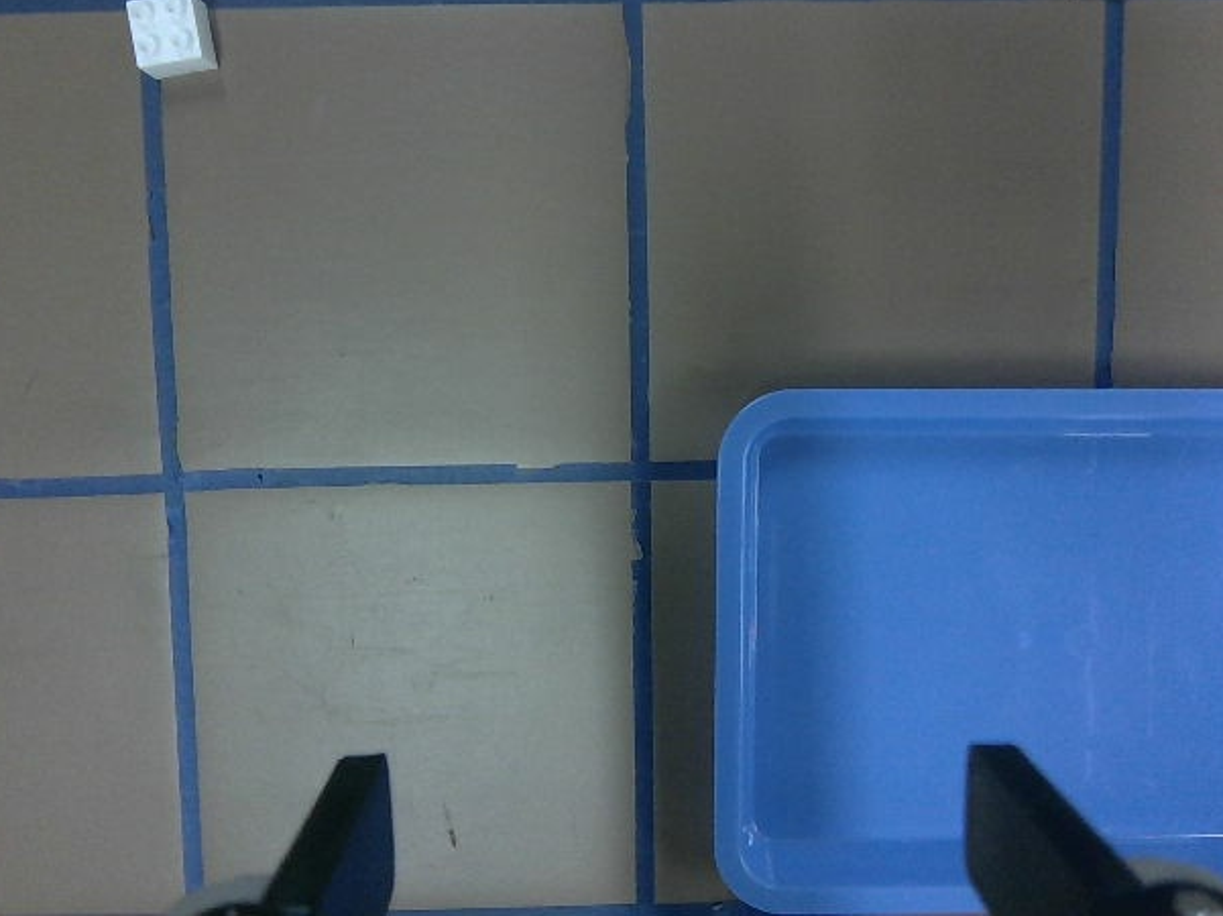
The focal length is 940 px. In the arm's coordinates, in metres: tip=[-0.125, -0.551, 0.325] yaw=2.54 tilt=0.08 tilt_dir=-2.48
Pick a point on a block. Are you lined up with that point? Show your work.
Block: at (169, 25)
Spot straight below the gripper: (612, 520)
Gap right in the picture: about -0.205 m
Gap up in the picture: about 0.242 m
Picture right, in the arm's axes = (cos(yaw), sin(yaw)) = (cos(2.54), sin(2.54)) = (-0.824, 0.566)
Picture up, in the arm's axes = (-sin(yaw), cos(yaw)) = (-0.566, -0.824)
Move = gap right * picture right + gap up * picture up = -0.205 * (-0.824, 0.566) + 0.242 * (-0.566, -0.824) = (0.032, -0.315) m
New position = tip + move = (-0.125, -0.551) + (0.032, -0.315) = (-0.093, -0.866) m
Distance to move = sqrt(0.032^2 + (-0.315)^2) = 0.317 m
Lined up (within 0.02 m)? 0.317 >= 0.02, so no
